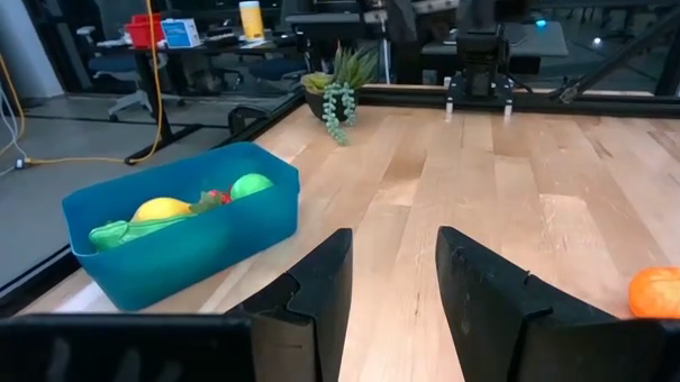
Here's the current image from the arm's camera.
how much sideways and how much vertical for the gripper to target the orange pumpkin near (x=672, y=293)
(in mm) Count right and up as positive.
[+196, -96]
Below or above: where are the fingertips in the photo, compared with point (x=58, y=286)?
above
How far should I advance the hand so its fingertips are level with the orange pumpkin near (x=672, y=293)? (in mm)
105
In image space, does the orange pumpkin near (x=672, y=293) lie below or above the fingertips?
below
